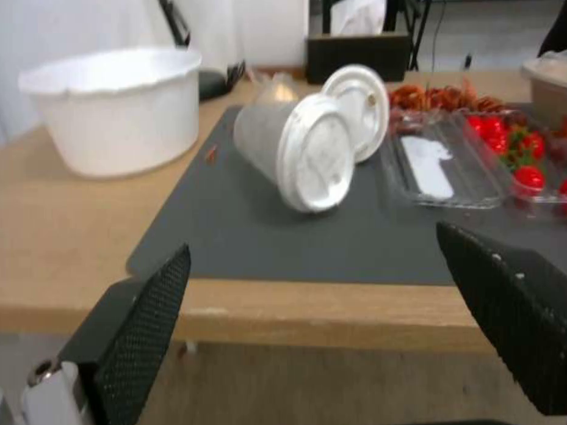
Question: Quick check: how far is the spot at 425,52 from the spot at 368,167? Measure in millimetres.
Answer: roughly 2699 millimetres

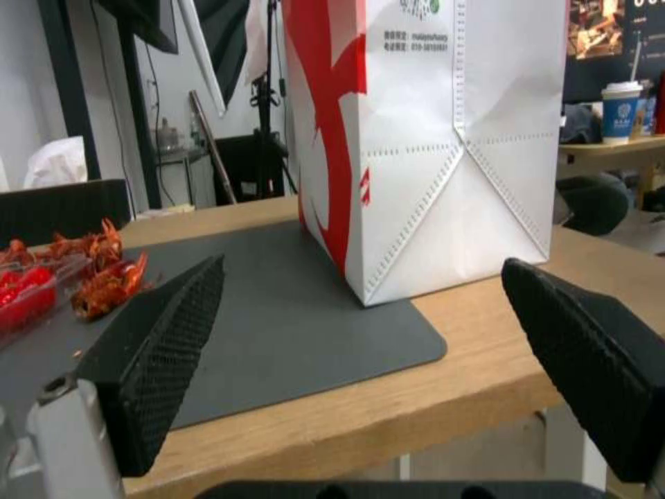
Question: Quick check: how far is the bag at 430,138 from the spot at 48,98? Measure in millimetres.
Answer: roughly 1004 millimetres

